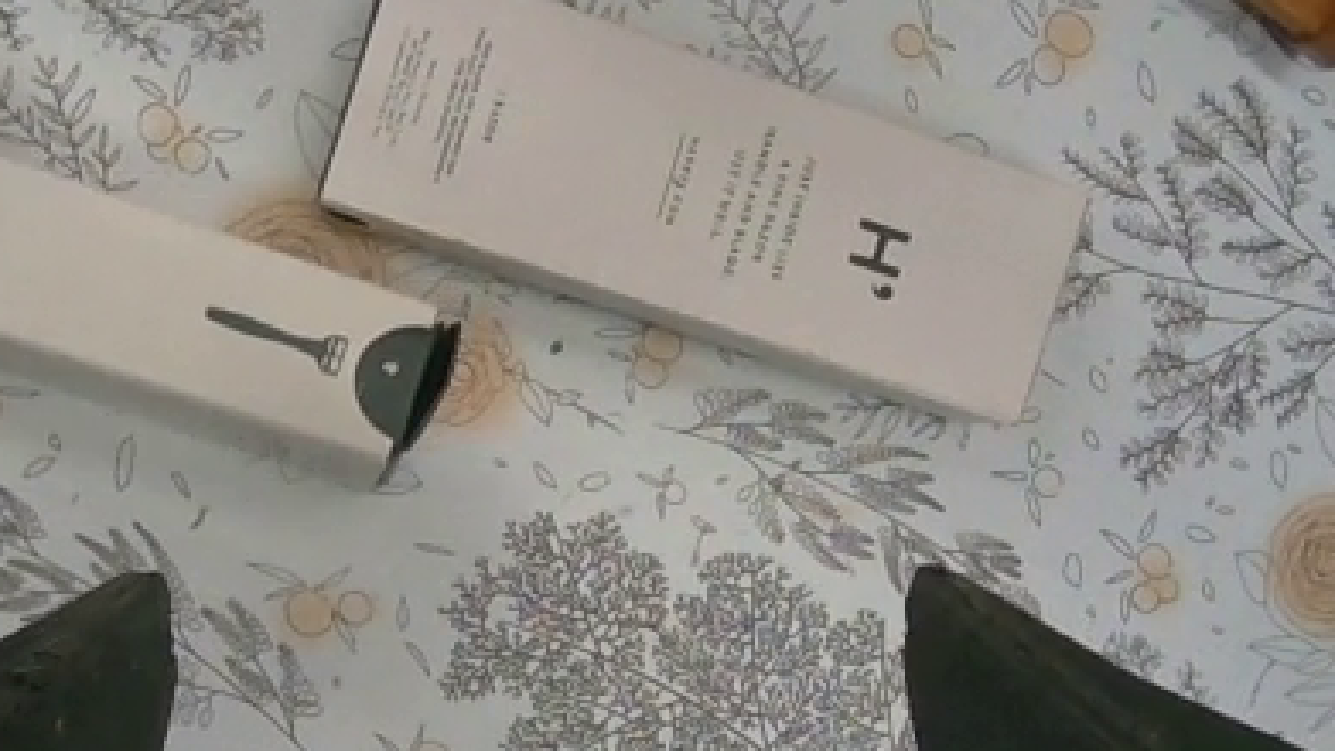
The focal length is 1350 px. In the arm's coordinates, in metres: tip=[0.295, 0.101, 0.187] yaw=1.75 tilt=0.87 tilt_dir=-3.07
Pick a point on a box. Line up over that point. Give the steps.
Box: at (524, 134)
Spot straight below the gripper: (456, 503)
Error right in the image: about 0.012 m
Error up in the image: about 0.081 m
Image right, in the arm's axes = (cos(yaw), sin(yaw)) = (cos(1.75), sin(1.75)) = (-0.178, 0.984)
Image up, in the arm's axes = (-sin(yaw), cos(yaw)) = (-0.984, -0.178)
Move = error right * image right + error up * image up = 0.012 * (-0.178, 0.984) + 0.081 * (-0.984, -0.178) = (-0.082, -0.003) m
Goal = tip + move = (0.295, 0.101) + (-0.082, -0.003) = (0.213, 0.098) m
Distance to move = sqrt((-0.082)^2 + (-0.003)^2) = 0.082 m
Lined up to begin with (within 0.02 m)? 0.082 >= 0.02, so no
